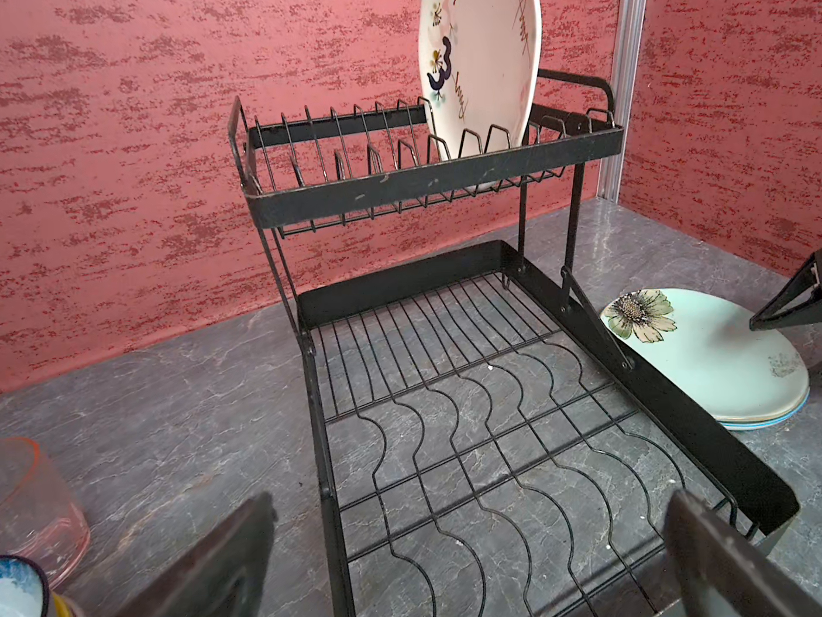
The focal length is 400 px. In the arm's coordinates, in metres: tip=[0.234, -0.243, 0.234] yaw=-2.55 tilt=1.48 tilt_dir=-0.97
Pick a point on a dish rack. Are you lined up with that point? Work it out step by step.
Dish rack: at (509, 446)
Spot straight below the gripper: below the picture
Gap right in the picture ≈ 0.032 m
Gap up in the picture ≈ 0.174 m
Picture right, in the arm's axes = (cos(yaw), sin(yaw)) = (cos(-2.55), sin(-2.55)) = (-0.830, -0.558)
Picture up, in the arm's axes = (-sin(yaw), cos(yaw)) = (0.558, -0.830)
Move = gap right × picture right + gap up × picture up = 0.032 × (-0.830, -0.558) + 0.174 × (0.558, -0.830) = (0.071, -0.162) m
Goal = tip + move = (0.234, -0.243) + (0.071, -0.162) = (0.305, -0.405) m
Distance to move = √(0.071² + (-0.162)²) = 0.177 m
Lined up (within 0.02 m)? 0.177 ≥ 0.02, so no
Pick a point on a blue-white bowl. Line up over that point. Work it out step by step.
Blue-white bowl: at (6, 592)
Spot straight below the gripper: below the picture
Gap right in the picture ≈ -0.255 m
Gap up in the picture ≈ 0.051 m
Picture right, in the arm's axes = (cos(yaw), sin(yaw)) = (cos(-2.55), sin(-2.55)) = (-0.830, -0.558)
Picture up, in the arm's axes = (-sin(yaw), cos(yaw)) = (0.558, -0.830)
Move = gap right × picture right + gap up × picture up = -0.255 × (-0.830, -0.558) + 0.051 × (0.558, -0.830) = (0.240, 0.100) m
Goal = tip + move = (0.234, -0.243) + (0.240, 0.100) = (0.474, -0.143) m
Distance to move = √(0.240² + 0.100²) = 0.260 m
Lined up already (within 0.02 m)? 0.260 ≥ 0.02, so no
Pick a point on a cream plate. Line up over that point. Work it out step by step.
Cream plate: at (739, 370)
Spot straight below the gripper: below the picture
Gap right in the picture ≈ 0.282 m
Gap up in the picture ≈ 0.255 m
Picture right, in the arm's axes = (cos(yaw), sin(yaw)) = (cos(-2.55), sin(-2.55)) = (-0.830, -0.558)
Picture up, in the arm's axes = (-sin(yaw), cos(yaw)) = (0.558, -0.830)
Move = gap right × picture right + gap up × picture up = 0.282 × (-0.830, -0.558) + 0.255 × (0.558, -0.830) = (-0.092, -0.369) m
Goal = tip + move = (0.234, -0.243) + (-0.092, -0.369) = (0.142, -0.612) m
Distance to move = √((-0.092)² + (-0.369)²) = 0.380 m
Lined up already (within 0.02 m)? 0.380 ≥ 0.02, so no
